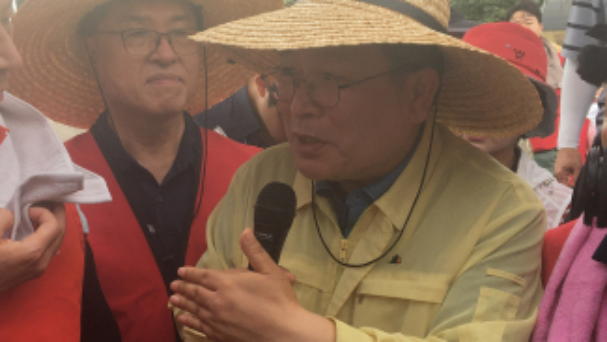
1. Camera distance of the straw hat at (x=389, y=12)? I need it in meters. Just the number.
1.30
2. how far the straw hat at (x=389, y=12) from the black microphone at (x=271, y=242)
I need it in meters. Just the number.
0.32
